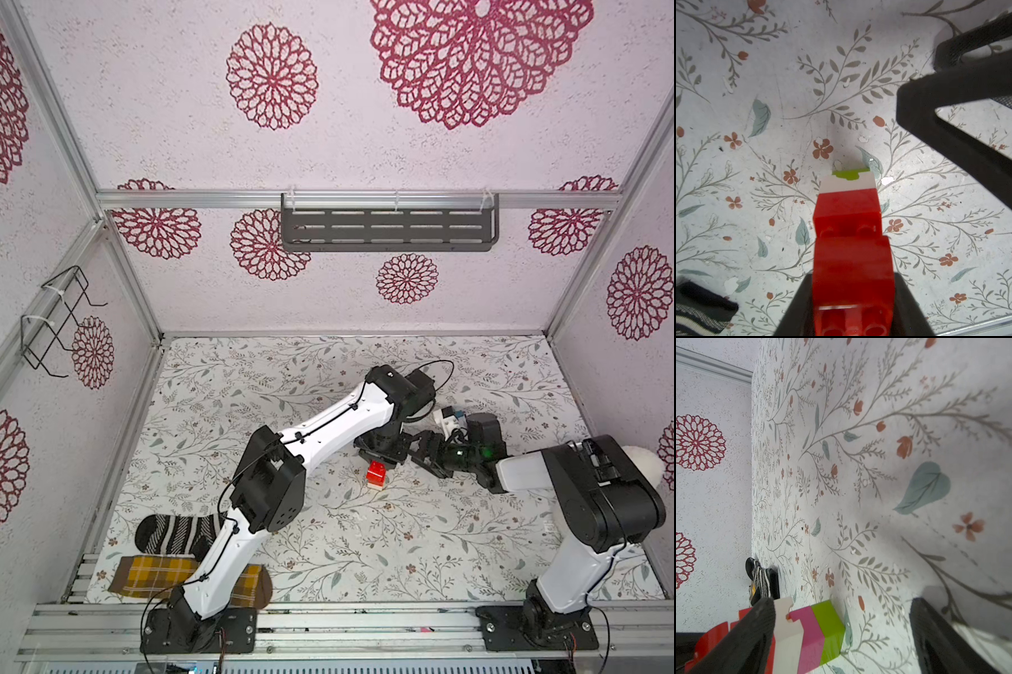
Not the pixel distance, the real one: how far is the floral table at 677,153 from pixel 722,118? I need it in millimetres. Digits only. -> 49
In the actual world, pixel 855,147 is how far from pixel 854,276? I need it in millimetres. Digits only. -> 93
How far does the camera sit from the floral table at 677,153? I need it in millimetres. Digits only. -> 164
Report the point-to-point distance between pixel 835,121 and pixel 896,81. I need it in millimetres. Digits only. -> 48
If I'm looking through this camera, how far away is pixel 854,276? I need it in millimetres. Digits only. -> 72
